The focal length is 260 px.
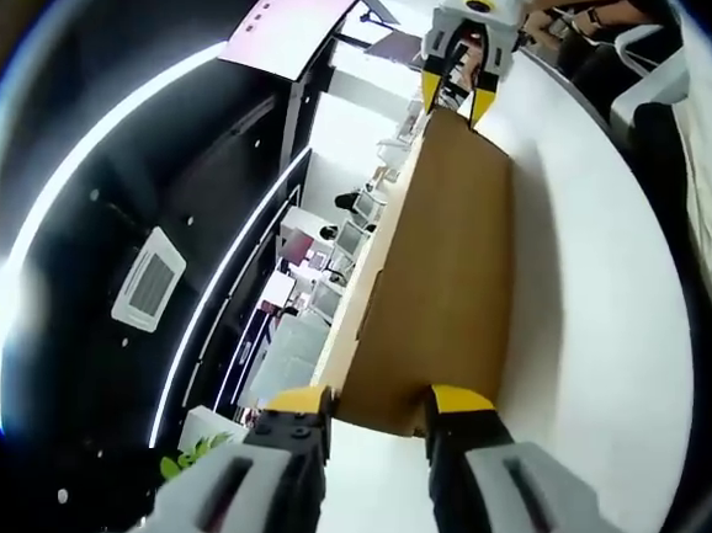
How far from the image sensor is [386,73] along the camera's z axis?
3.87 m

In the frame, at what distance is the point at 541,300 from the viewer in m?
0.14

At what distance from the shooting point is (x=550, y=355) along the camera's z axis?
0.379ft

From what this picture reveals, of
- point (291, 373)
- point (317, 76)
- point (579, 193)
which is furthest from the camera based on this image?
point (317, 76)

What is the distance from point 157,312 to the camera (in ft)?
7.33

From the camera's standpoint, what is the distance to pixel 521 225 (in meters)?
0.20

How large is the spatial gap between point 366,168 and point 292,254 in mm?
3124

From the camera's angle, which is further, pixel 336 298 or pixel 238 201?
pixel 238 201

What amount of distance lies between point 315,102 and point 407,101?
1.94 metres

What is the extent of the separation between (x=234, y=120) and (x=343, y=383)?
11.860 feet

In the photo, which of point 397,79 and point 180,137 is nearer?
point 180,137

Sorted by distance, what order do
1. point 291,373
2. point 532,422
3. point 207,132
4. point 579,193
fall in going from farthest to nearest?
1. point 207,132
2. point 291,373
3. point 579,193
4. point 532,422

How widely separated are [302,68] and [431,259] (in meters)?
0.92

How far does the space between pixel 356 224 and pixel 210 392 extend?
4949 millimetres

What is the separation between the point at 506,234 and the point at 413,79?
199.32 inches

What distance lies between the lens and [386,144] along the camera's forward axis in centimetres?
331.9

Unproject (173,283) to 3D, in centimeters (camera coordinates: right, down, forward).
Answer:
(-212.2, 17.9, 245.2)

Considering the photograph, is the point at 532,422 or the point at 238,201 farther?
the point at 238,201

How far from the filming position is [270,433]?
0.226 ft

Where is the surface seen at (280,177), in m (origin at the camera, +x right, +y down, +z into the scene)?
(-1.575, -1.824, 4.981)

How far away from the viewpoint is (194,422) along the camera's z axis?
11.975 ft

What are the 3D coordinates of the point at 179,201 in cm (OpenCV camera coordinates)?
(-203.2, -75.4, 240.0)

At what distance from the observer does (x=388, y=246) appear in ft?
0.47
